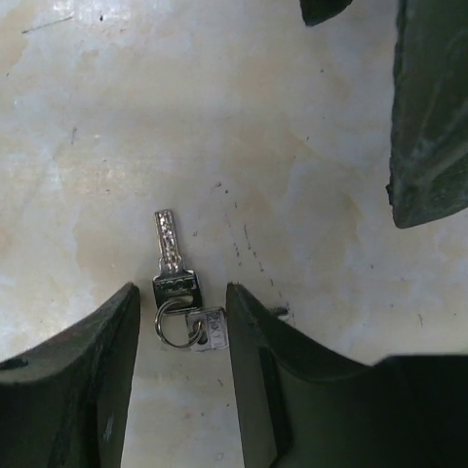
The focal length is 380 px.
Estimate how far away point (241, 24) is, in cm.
14.2
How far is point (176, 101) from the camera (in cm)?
14.5
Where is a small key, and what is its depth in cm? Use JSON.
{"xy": [176, 282], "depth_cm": 14.8}
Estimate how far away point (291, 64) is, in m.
0.144
